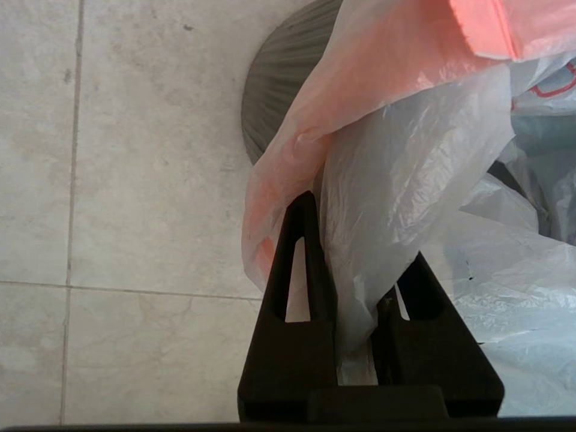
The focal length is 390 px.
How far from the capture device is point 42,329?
38.9 centimetres

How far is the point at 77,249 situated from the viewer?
14.41 inches

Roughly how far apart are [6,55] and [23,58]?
0.036 feet

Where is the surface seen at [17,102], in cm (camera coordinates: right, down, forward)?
(-20.9, -8.8, 31.1)

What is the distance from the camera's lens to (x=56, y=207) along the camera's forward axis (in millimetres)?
348

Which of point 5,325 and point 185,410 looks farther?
point 185,410

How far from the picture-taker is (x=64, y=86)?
313 mm

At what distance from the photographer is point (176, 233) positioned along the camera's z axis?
38.2 cm

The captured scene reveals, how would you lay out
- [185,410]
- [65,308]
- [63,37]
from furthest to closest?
[185,410]
[65,308]
[63,37]

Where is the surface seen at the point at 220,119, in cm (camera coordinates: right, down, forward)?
(-5.9, -8.5, 35.0)

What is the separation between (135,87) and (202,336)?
26.4 cm

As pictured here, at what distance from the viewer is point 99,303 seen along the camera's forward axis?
0.392 metres

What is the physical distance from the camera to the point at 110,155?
0.341 m

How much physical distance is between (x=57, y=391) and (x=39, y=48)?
1.113 feet

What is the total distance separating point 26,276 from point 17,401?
0.151 m

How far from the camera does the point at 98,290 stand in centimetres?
38.6

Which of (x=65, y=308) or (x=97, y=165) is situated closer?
(x=97, y=165)

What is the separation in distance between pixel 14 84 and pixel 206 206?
6.86 inches

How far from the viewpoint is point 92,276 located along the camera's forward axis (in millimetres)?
379

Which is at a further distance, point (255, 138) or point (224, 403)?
point (224, 403)

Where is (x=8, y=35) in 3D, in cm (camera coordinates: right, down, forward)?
(-20.3, -13.1, 29.3)

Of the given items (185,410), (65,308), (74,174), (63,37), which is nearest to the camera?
(63,37)

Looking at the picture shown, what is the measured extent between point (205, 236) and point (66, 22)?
205 mm
